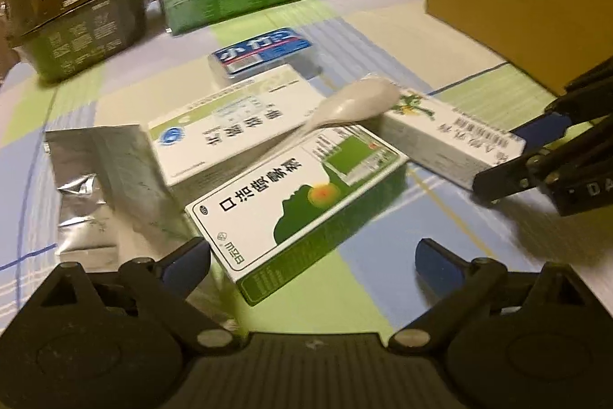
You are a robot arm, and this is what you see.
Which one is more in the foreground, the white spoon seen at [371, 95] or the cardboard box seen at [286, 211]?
the cardboard box
